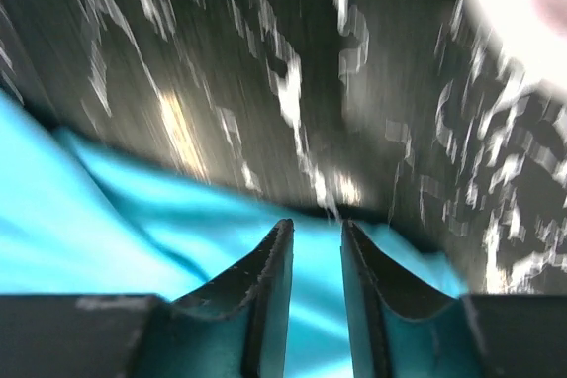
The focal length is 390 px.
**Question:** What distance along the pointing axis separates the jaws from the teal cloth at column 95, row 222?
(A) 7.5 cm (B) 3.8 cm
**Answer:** B

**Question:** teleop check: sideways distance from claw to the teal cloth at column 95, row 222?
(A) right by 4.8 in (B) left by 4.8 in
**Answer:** B

